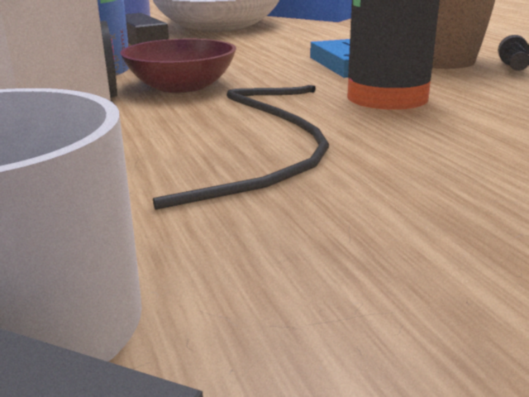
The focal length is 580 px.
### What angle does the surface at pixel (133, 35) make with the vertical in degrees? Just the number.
1

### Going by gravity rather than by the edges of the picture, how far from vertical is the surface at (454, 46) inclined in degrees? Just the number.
10

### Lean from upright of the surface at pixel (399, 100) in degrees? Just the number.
0

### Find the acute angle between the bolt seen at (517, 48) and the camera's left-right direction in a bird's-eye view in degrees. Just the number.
75

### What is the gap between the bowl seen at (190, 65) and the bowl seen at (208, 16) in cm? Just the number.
16

